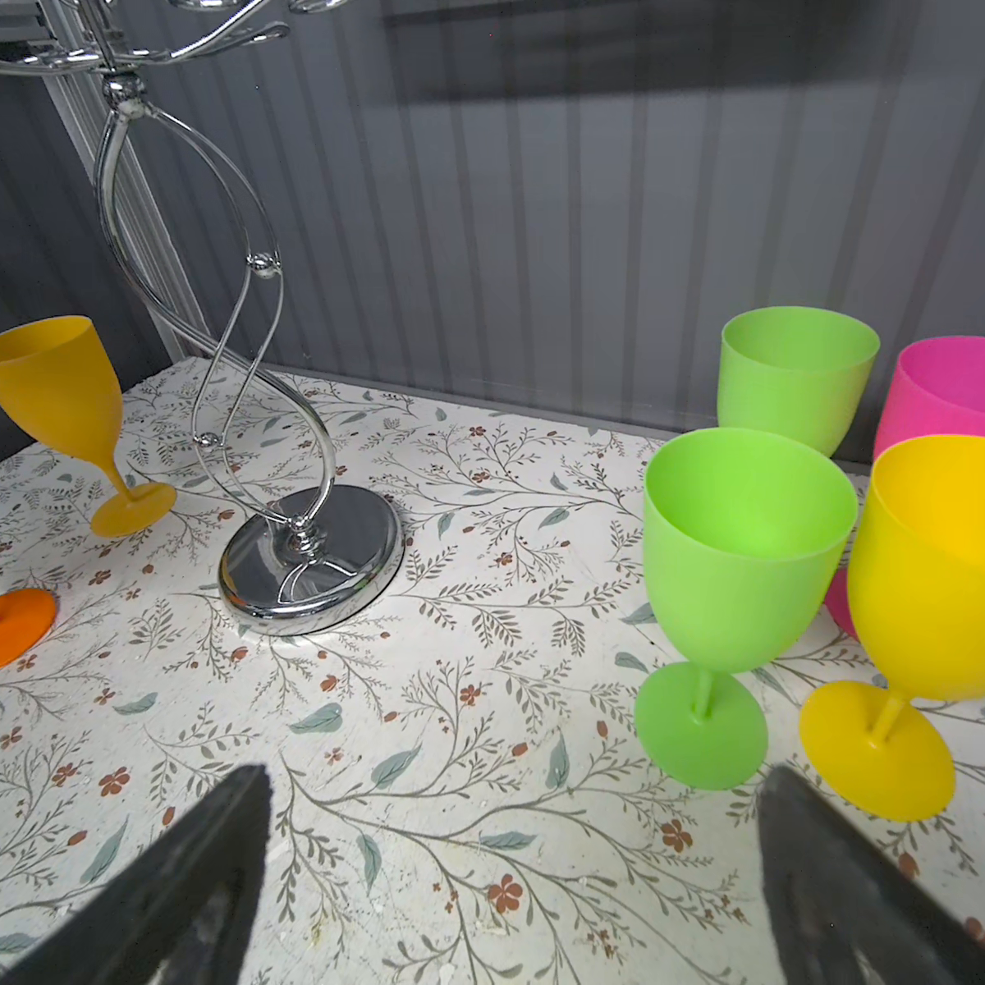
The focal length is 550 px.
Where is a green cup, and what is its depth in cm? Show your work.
Position in the image: (753, 504)
Endpoints: (652, 759), (773, 434)
Size in pixels = √((773 − 652)² + (759 − 434)²) = 347 px
Physical size ≈ 18.5 cm
Distance = focal length × physical size / size in pixels = 550 × 18.5 / 347 = 29.3 cm
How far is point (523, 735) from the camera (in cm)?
33.2
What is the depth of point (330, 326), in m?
0.720
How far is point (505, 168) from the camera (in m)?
0.512
